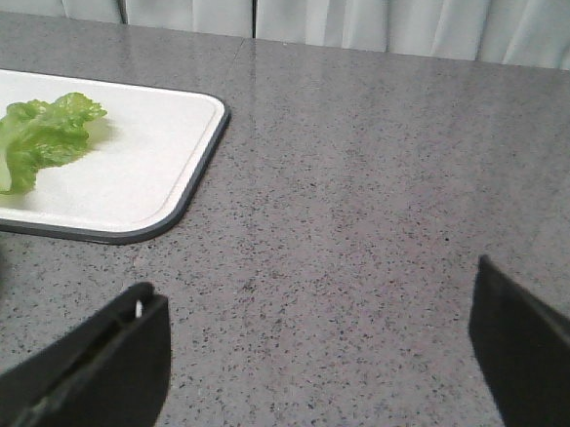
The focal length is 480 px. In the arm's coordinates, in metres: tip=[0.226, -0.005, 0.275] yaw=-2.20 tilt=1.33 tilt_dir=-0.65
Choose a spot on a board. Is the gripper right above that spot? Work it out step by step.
Board: pixel (145, 174)
Where the gripper would land: below the image
Error right in the image: about -0.139 m
Error up in the image: about 0.271 m
Image right, in the arm's axes = (cos(yaw), sin(yaw)) = (cos(-2.20), sin(-2.20)) = (-0.589, -0.808)
Image up, in the arm's axes = (-sin(yaw), cos(yaw)) = (0.808, -0.589)
Move = error right * image right + error up * image up = -0.139 * (-0.589, -0.808) + 0.271 * (0.808, -0.589) = (0.301, -0.047) m
New position = tip + move = (0.226, -0.005) + (0.301, -0.047) = (0.527, -0.052) m
Length of the move = sqrt(0.301^2 + (-0.047)^2) = 0.305 m
Lined up (within 0.02 m)? 0.305 >= 0.02, so no
